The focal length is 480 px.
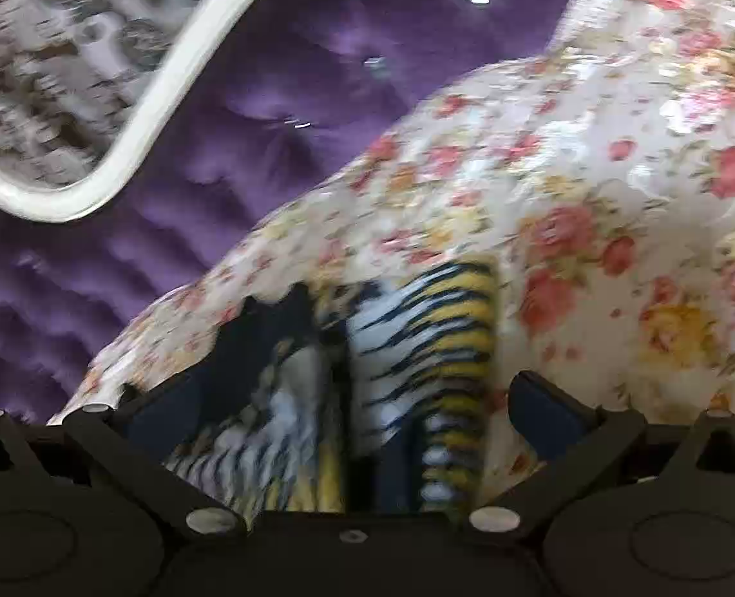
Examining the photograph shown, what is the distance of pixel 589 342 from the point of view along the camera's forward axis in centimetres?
12.7

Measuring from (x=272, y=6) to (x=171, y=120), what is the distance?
6.00 inches

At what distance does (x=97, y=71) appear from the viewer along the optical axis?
39.3cm

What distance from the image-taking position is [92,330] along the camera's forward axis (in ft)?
1.922

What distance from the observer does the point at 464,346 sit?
0.147m

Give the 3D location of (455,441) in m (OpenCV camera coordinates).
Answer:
(0.024, 0.039, 0.127)

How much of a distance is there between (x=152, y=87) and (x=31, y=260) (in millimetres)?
329

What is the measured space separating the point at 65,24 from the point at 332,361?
419mm

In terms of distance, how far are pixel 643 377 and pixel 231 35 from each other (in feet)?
1.238

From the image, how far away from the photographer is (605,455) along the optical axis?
72 millimetres

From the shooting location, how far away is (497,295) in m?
0.159

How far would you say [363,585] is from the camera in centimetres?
4.8

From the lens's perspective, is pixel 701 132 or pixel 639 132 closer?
pixel 701 132

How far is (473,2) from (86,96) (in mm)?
415

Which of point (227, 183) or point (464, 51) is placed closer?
point (464, 51)

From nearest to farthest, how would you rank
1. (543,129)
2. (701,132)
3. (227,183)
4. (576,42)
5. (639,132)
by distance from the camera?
(701,132), (639,132), (543,129), (576,42), (227,183)

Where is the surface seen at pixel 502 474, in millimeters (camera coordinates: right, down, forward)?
(36, 47, 118)

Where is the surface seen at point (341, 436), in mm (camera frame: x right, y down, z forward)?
(-9, 46, 157)

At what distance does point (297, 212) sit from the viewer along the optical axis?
0.357 metres

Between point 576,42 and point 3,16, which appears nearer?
point 576,42

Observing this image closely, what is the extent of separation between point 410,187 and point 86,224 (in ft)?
1.472

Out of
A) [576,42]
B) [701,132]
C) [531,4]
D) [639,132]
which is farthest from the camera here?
[531,4]

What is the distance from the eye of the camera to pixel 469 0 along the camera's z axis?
28.1 centimetres
